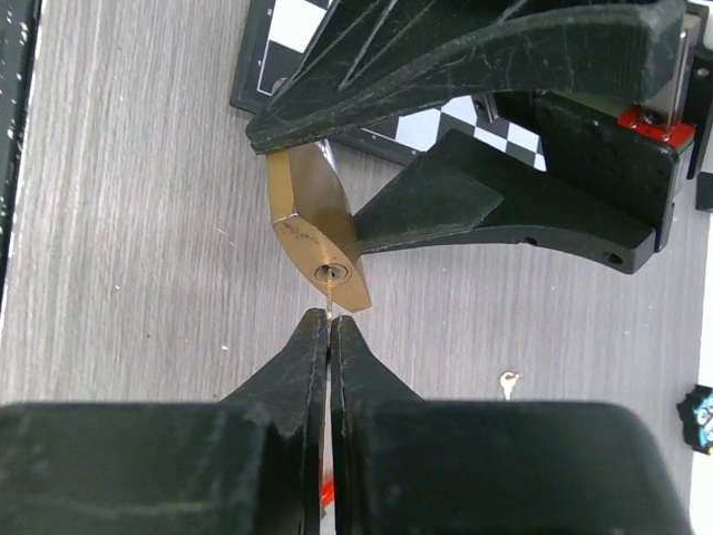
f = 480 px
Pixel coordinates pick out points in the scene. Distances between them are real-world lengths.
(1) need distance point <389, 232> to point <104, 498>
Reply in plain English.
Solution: The distance is about 18.6 centimeters.
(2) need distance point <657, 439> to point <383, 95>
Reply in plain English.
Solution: The distance is about 58.2 centimeters.
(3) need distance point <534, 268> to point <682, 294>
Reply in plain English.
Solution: The distance is about 24.5 centimeters.
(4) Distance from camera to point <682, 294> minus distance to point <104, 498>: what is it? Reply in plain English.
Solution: Approximately 54.1 centimeters.
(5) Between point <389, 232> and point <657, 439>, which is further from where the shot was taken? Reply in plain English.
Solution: Point <657, 439>.
